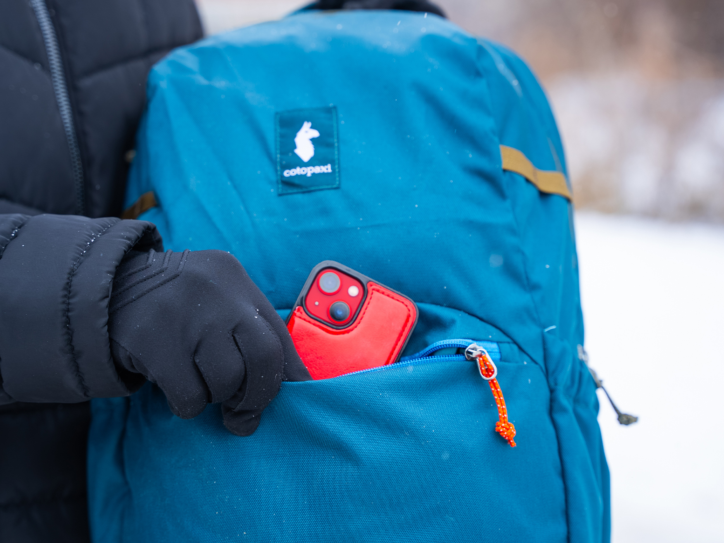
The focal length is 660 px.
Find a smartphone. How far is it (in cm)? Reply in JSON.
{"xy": [349, 321], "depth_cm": 47.9}
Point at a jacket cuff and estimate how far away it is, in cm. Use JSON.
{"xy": [61, 306], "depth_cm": 38.6}
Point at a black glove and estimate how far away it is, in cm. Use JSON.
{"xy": [199, 335], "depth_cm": 40.2}
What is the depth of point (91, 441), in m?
0.536
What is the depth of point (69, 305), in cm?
38.8
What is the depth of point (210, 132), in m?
0.532
